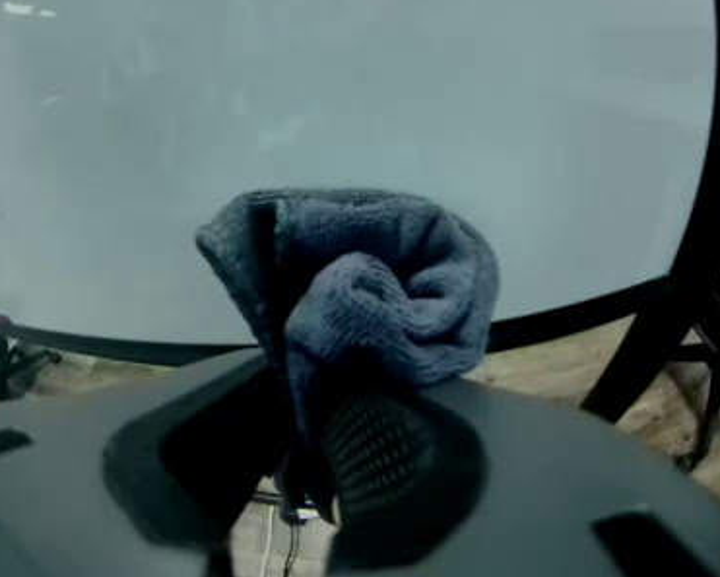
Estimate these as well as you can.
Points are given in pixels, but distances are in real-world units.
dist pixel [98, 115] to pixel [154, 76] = 9.9cm
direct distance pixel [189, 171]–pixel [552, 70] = 43.5cm
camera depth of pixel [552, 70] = 25.3cm
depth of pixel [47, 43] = 16.3cm
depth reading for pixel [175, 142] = 25.5cm
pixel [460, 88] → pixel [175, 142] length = 32.1cm
